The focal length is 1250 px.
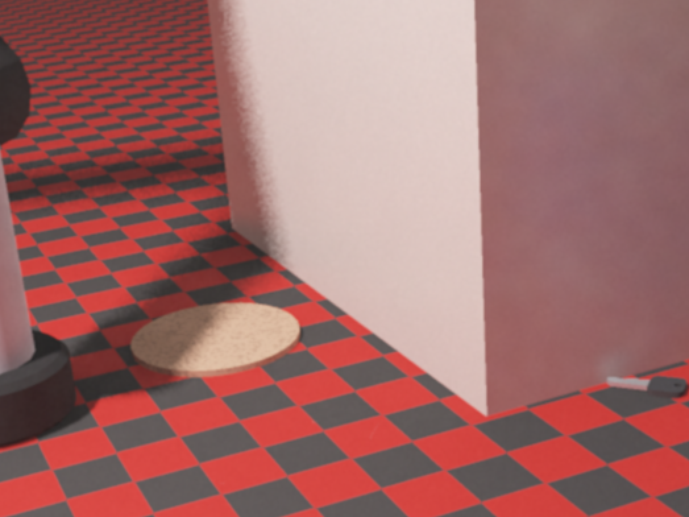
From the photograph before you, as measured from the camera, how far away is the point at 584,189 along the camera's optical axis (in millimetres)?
632

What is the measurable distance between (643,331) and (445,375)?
0.352ft

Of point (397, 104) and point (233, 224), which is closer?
point (397, 104)

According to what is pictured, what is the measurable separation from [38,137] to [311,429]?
0.77 meters

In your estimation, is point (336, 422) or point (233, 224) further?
point (233, 224)

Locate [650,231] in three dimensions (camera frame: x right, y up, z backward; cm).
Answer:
(15.8, 1.4, -65.7)

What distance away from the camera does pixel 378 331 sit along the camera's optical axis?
2.467ft

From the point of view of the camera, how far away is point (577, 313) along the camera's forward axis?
65.2 centimetres

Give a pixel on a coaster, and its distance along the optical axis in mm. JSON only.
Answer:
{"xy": [215, 339], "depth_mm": 756}

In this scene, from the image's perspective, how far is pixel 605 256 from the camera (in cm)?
64.9

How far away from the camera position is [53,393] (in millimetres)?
658

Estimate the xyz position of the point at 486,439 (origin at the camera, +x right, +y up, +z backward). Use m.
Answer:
(0.071, -0.090, -0.623)

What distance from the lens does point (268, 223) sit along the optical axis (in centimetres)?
89.4

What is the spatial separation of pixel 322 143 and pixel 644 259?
216 millimetres

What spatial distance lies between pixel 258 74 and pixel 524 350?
1.005 feet

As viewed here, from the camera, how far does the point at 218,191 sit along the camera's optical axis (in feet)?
3.52

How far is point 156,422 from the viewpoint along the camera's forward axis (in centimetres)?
66.4

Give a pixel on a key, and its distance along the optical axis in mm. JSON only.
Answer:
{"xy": [654, 385], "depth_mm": 659}
